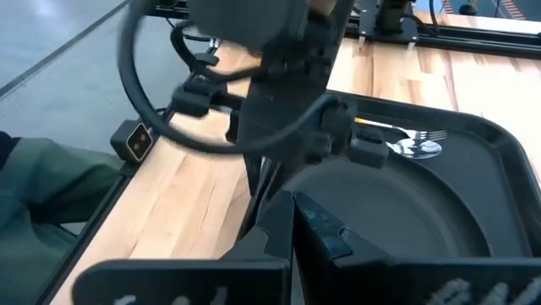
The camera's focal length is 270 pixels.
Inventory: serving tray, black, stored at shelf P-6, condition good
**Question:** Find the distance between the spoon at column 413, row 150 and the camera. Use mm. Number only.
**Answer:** 409

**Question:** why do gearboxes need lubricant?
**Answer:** It cuts friction and wear between the gear teeth and helps carry heat away.

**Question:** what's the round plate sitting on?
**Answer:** A black tray

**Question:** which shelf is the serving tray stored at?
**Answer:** Shelf P-6

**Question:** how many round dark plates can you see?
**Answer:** There's one round dark plate.

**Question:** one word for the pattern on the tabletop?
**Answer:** Woodgrain

